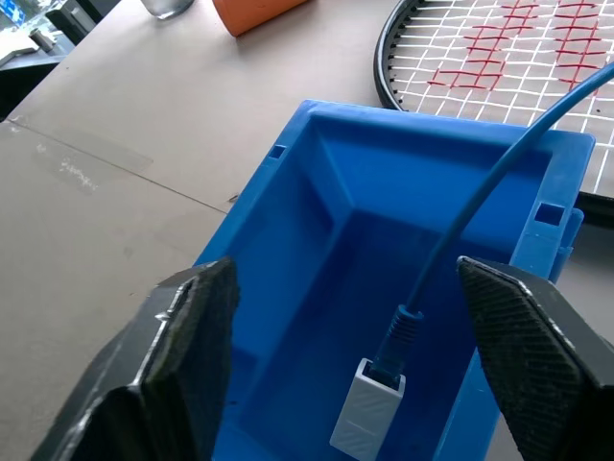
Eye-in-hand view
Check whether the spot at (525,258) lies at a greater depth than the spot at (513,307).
Yes
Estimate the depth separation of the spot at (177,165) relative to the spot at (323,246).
Roughly 12.8cm
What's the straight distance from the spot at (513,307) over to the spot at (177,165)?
Roughly 33.6cm
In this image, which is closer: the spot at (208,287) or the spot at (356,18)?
The spot at (208,287)
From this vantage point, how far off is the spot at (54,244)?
Roughly 37.2cm
